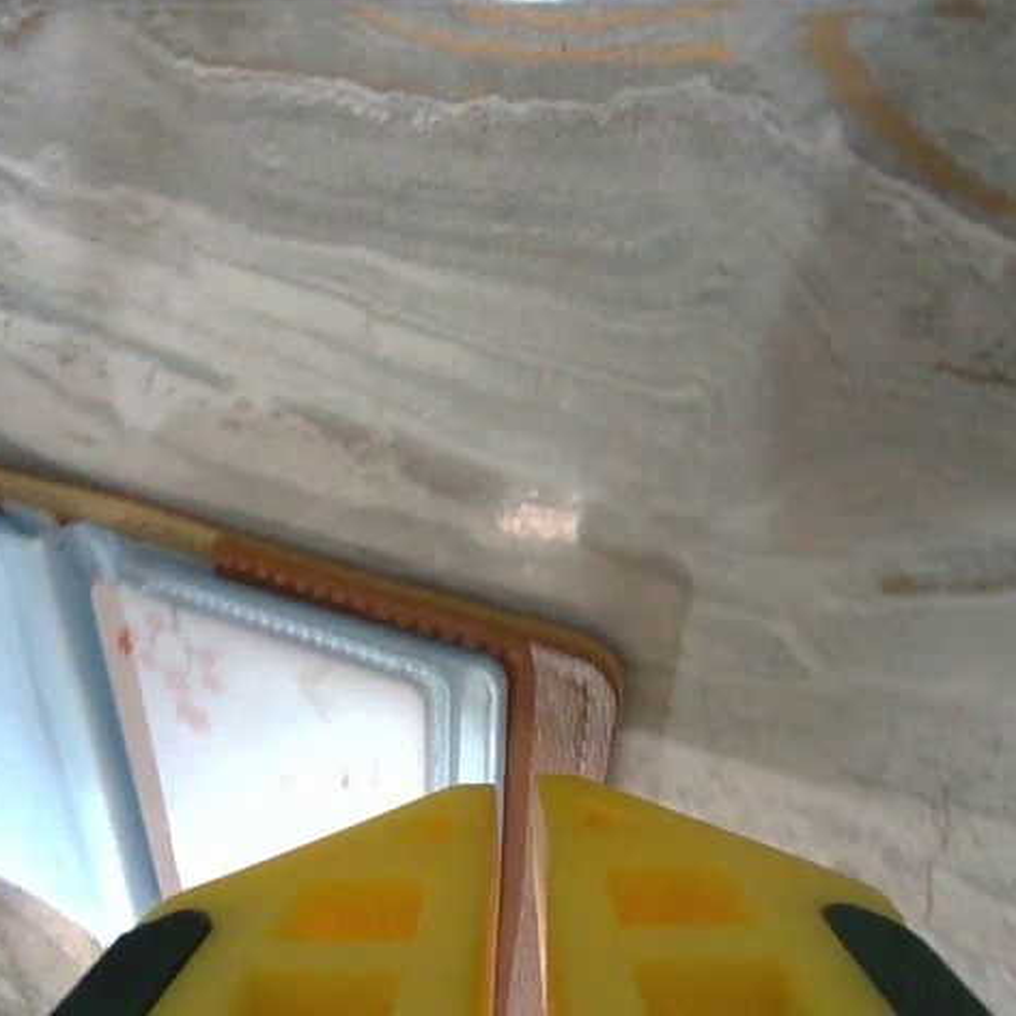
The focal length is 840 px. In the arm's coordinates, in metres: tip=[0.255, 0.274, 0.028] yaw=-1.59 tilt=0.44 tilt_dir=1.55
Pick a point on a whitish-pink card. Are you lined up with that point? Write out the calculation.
Whitish-pink card: at (278, 739)
Where the gripper would land: (556, 750)
Offset right in the picture ≈ -0.041 m
Offset up in the picture ≈ -0.009 m
Picture right, in the arm's axes = (cos(yaw), sin(yaw)) = (cos(-1.59), sin(-1.59)) = (-0.019, -1.000)
Picture up, in the arm's axes = (-sin(yaw), cos(yaw)) = (1.000, -0.019)
Move = offset right × picture right + offset up × picture up = -0.041 × (-0.019, -1.000) + (-0.009) × (1.000, -0.019) = (-0.008, 0.041) m
Target = tip + move = (0.255, 0.274) + (-0.008, 0.041) = (0.247, 0.315) m
Distance to move = √((-0.008)² + 0.041²) = 0.042 m
Lined up (within 0.02 m)? 0.042 ≥ 0.02, so no
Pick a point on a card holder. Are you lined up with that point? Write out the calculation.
Card holder: at (354, 593)
Where the gripper would land: (556, 750)
Offset right in the picture ≈ -0.028 m
Offset up in the picture ≈ 0.015 m
Picture right, in the arm's axes = (cos(yaw), sin(yaw)) = (cos(-1.59), sin(-1.59)) = (-0.019, -1.000)
Picture up, in the arm's axes = (-sin(yaw), cos(yaw)) = (1.000, -0.019)
Move = offset right × picture right + offset up × picture up = -0.028 × (-0.019, -1.000) + 0.015 × (1.000, -0.019) = (0.016, 0.028) m
Target = tip + move = (0.255, 0.274) + (0.016, 0.028) = (0.271, 0.302) m
Distance to move = √(0.016² + 0.028²) = 0.032 m
Lined up (within 0.02 m)? 0.032 ≥ 0.02, so no
